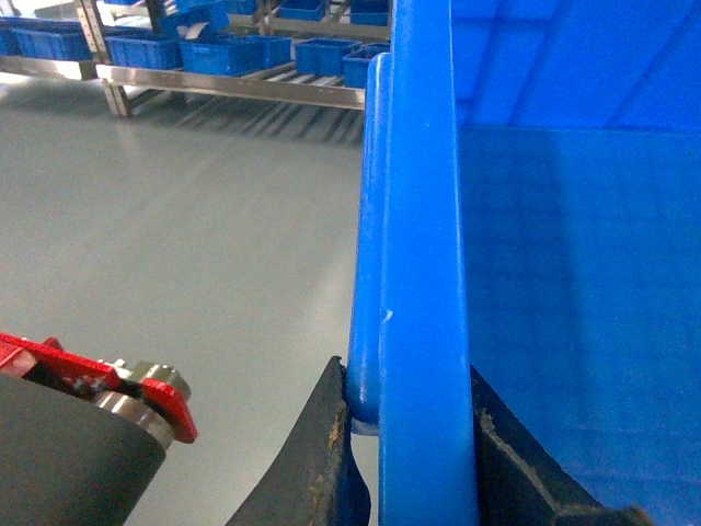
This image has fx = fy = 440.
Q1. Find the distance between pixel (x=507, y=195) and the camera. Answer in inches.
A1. About 10.8 inches.

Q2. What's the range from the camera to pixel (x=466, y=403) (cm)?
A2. Depth: 7.4 centimetres.

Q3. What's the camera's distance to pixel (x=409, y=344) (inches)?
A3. I'd estimate 3.0 inches.

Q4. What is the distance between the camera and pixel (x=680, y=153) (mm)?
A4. 281 millimetres, roughly.

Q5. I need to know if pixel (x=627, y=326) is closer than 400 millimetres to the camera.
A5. Yes

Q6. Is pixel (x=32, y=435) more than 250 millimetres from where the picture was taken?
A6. Yes

